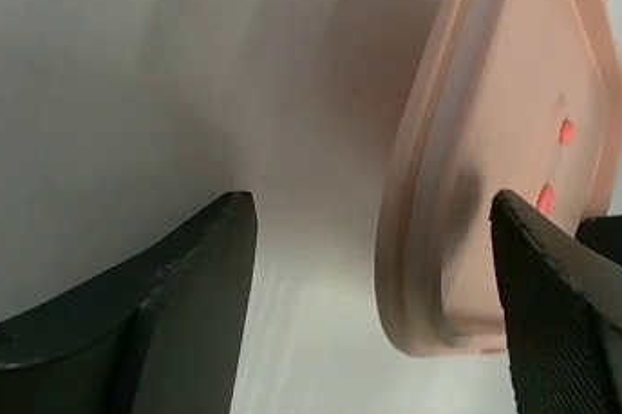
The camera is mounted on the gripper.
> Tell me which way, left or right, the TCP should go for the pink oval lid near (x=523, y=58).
right
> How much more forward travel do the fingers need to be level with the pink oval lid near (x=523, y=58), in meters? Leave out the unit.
0.041
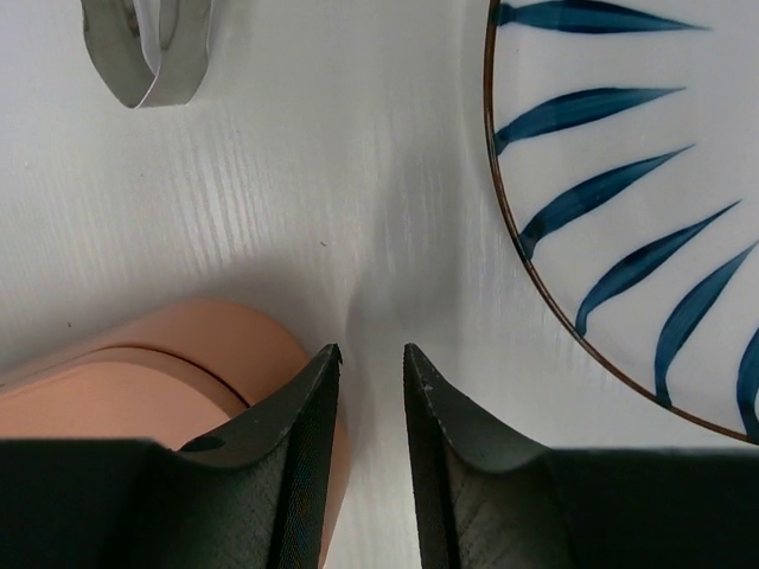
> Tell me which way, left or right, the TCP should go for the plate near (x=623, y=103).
right
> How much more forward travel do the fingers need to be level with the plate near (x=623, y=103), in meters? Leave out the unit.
0.028
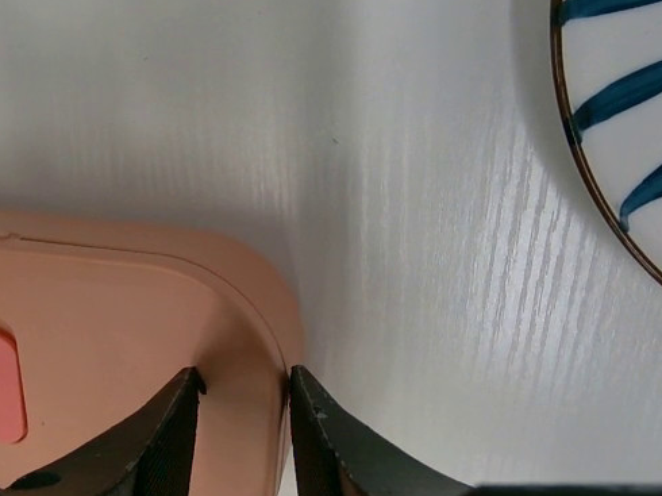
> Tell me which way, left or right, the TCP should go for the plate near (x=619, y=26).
right
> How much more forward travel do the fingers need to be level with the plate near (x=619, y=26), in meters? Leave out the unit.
0.056
